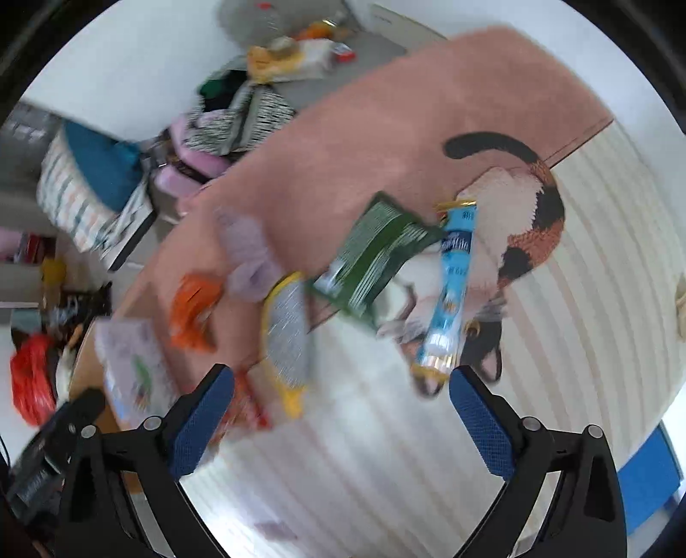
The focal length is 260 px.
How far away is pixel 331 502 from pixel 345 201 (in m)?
0.381

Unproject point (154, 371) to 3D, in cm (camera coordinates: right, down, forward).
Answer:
(-27.8, 12.0, 31.1)

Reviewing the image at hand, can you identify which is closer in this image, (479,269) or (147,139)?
(479,269)

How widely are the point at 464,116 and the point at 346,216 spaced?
0.196 m

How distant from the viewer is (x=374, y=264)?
8.89 inches

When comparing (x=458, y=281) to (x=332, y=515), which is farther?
(x=332, y=515)

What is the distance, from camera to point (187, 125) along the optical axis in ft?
2.267

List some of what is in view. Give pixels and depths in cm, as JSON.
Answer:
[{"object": "cat-shaped mat", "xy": [519, 206], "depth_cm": 22.6}, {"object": "yellow pouch", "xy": [287, 330], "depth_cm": 25.7}]

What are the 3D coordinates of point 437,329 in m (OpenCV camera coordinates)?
(0.090, 0.035, 0.232)

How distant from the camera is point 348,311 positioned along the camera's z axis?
0.237 m

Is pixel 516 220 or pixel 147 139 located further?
pixel 147 139

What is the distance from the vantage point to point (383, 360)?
262 mm

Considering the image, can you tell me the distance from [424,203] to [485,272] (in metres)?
0.095

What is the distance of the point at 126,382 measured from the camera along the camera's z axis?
0.256 m

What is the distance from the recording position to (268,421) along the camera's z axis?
0.901 ft

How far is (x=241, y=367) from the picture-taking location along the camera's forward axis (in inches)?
12.10

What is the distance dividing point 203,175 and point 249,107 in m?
0.295

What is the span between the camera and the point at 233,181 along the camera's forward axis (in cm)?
32.0
